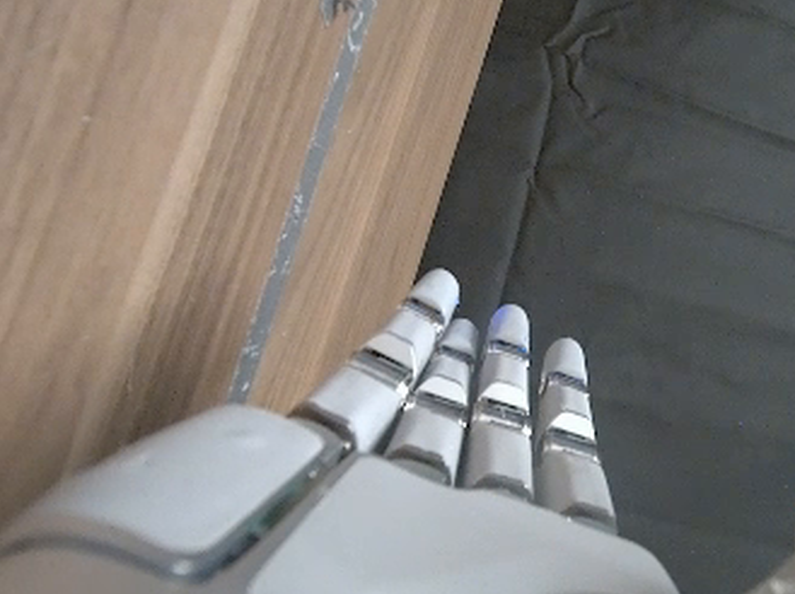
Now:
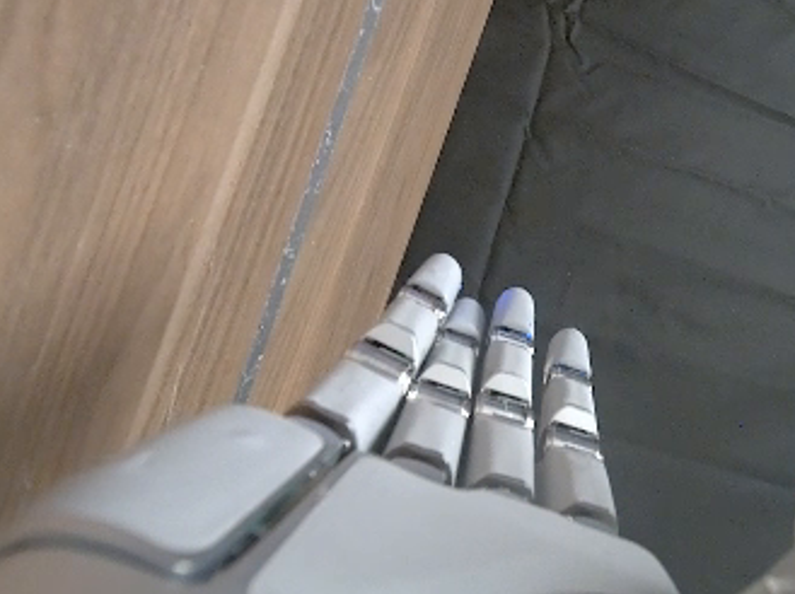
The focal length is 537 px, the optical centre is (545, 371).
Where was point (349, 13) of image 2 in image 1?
[318, 51]
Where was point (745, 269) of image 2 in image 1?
[780, 316]
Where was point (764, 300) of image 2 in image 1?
out of view
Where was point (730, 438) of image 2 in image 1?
[778, 508]
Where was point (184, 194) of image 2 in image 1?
[70, 301]
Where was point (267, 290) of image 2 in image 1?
[221, 402]
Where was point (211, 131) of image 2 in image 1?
[111, 209]
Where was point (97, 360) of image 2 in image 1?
out of view
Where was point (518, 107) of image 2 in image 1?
[519, 156]
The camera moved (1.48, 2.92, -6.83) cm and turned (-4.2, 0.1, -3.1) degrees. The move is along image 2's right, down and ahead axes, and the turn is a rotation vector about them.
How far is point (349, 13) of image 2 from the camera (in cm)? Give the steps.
Same point in image 1: (318, 51)
Lens distortion: small, but non-square pixels can throw off triangulation
Estimated depth: about 28.7 cm
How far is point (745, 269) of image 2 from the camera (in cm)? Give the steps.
Same point in image 1: (780, 316)
Lens distortion: small
With the camera's turn undone = (780, 316) rotated by (4.2, -0.1, 3.1) degrees = (785, 289)
Parallax in x = 785 - 745 = 40 px
Pixels from centre = 785 - 545 = 240 px
Depth = (focal length * move right - pixels from centre * move ahead) / parallax = (537 * 1.48 - 240 * (-6.83)) / 40 = (794.76 - (-1639.2)) / 40 = 2433.96 / 40 = 60.8 cm
